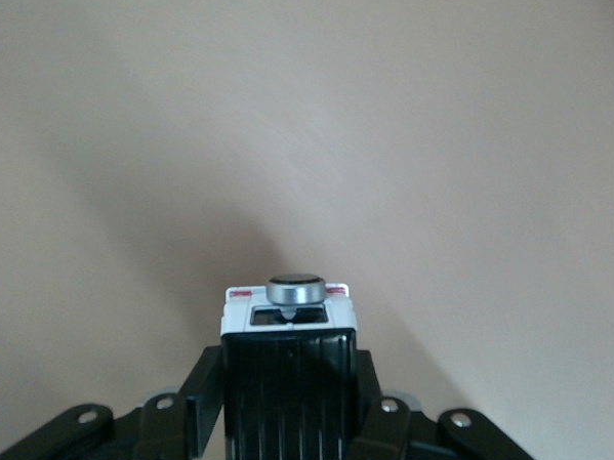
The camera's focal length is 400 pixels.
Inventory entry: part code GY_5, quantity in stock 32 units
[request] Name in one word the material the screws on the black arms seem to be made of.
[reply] Metal
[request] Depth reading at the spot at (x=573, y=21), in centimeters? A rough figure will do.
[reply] 31
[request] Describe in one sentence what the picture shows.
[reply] A black and white robot gripper with a round silver part at its tip is seen against a plain beige-grey surface with soft shadows.
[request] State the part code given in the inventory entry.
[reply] GY_5
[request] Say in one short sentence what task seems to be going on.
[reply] No clear task is going on, as the gripper is just facing a plain, empty surface.
